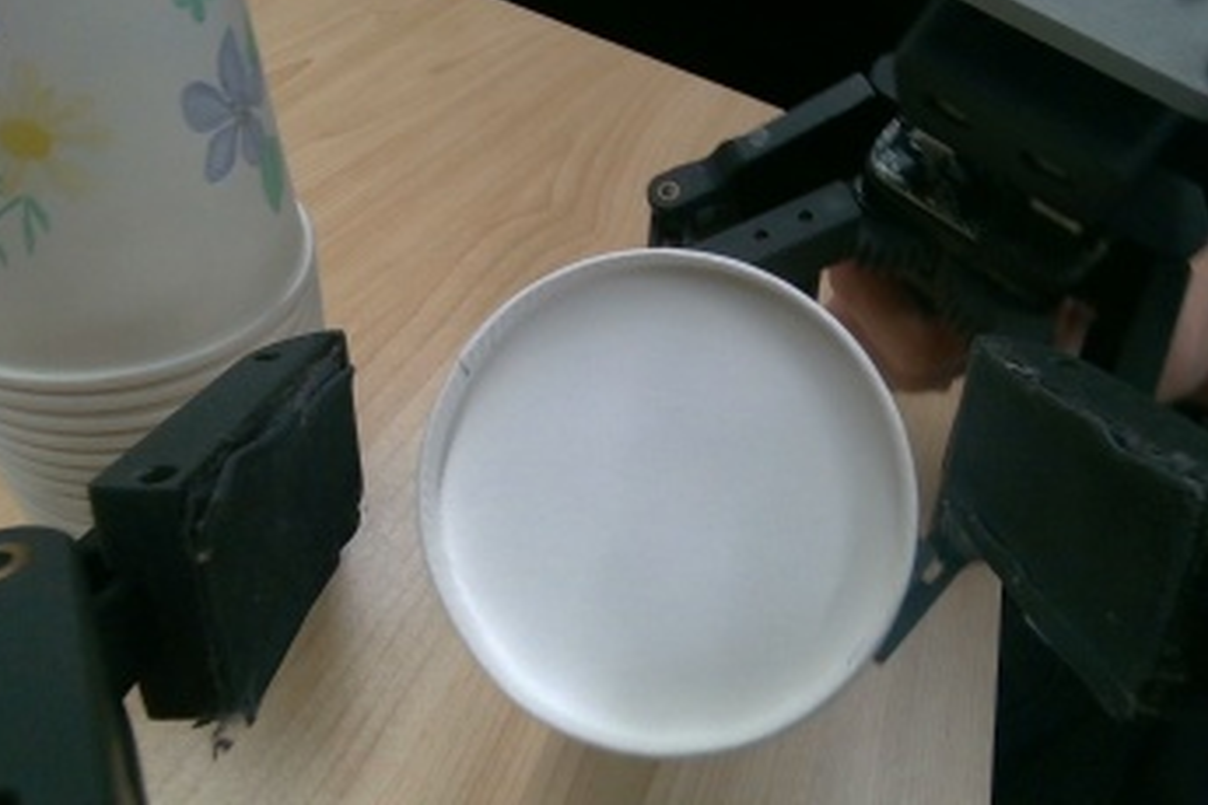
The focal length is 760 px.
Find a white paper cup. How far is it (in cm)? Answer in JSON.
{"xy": [667, 498], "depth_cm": 9.0}
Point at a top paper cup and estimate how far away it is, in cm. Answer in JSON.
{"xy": [85, 232], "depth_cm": 11.4}
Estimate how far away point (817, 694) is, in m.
0.083
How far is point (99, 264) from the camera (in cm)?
11.8
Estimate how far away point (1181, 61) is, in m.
0.105
